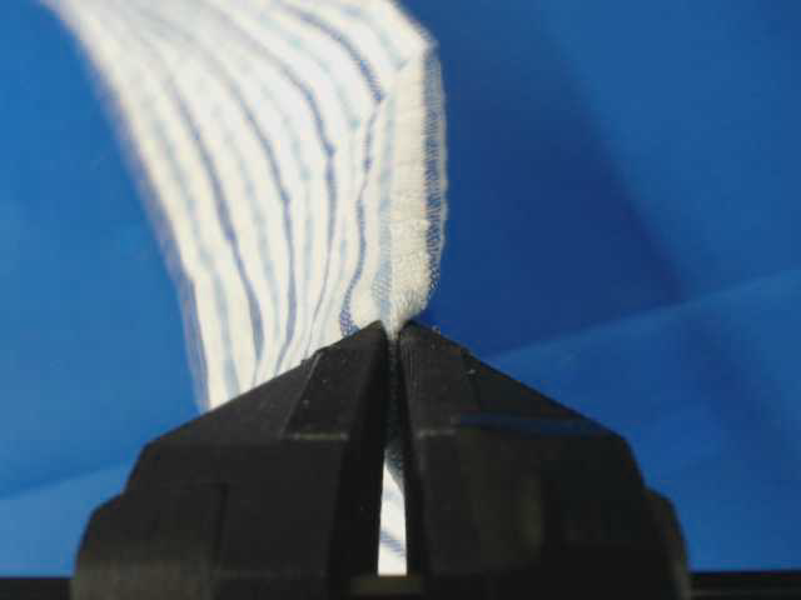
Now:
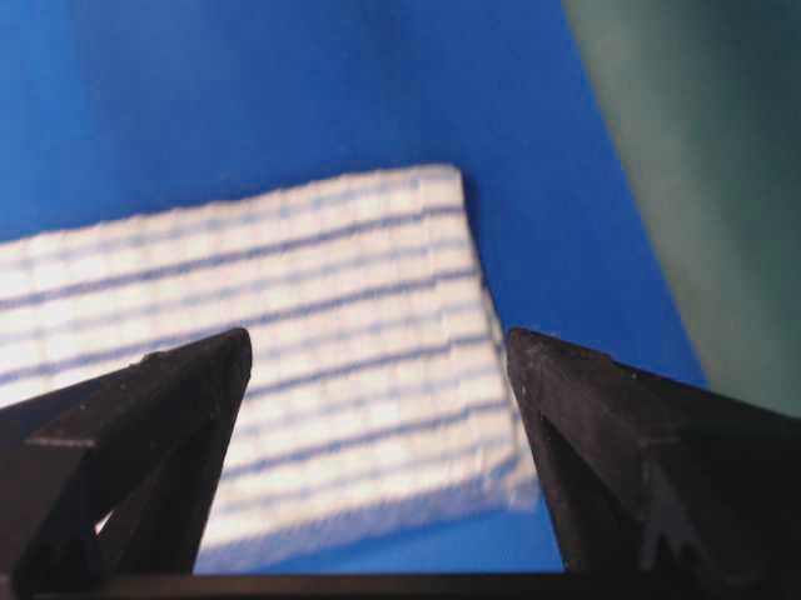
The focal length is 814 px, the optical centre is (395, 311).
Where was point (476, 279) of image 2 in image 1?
out of view
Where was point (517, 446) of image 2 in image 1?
out of view
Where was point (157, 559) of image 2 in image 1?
on the gripper
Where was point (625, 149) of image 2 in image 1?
out of view
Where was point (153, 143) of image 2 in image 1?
out of view
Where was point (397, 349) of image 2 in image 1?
out of view
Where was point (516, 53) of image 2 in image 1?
out of view
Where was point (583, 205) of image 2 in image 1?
out of view
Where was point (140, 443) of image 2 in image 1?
on the gripper
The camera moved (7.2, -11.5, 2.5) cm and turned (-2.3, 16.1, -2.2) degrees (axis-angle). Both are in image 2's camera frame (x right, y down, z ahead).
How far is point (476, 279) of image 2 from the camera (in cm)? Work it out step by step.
Same point in image 1: out of view, so can't triangulate
Estimated depth ≈ 32.5 cm
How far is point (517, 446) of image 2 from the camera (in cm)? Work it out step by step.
Same point in image 1: out of view, so can't triangulate
Estimated depth ≈ 30.8 cm
